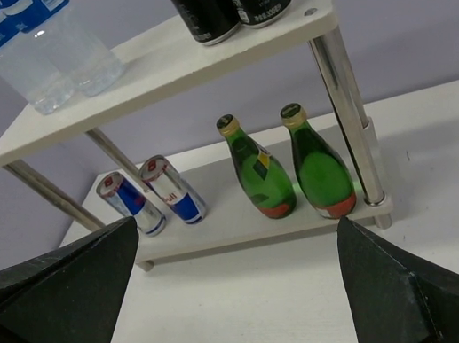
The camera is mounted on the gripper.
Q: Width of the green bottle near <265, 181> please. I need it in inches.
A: Around 2 inches across.
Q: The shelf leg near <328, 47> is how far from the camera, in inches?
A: 12 inches from the camera.
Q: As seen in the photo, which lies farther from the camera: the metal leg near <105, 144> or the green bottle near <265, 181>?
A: The metal leg, it's more distant.
